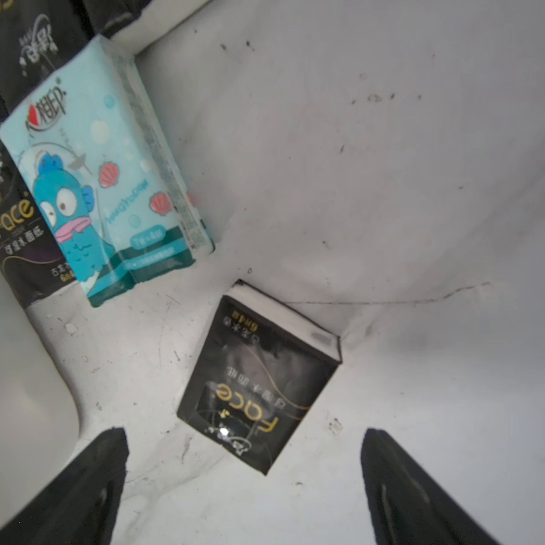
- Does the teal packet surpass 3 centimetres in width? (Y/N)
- Y
